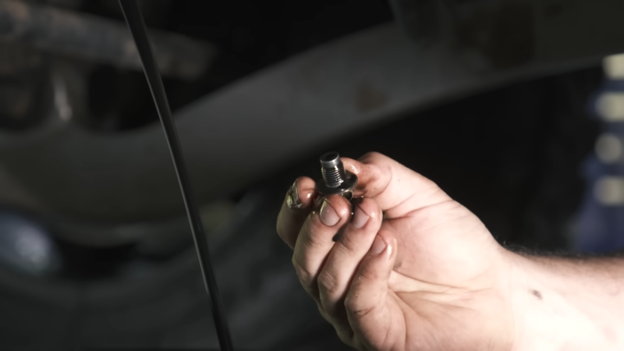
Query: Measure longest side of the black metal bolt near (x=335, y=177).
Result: Approx. 1.1 inches.
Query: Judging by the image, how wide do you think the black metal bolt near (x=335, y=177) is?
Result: Approx. 0.8 inches.
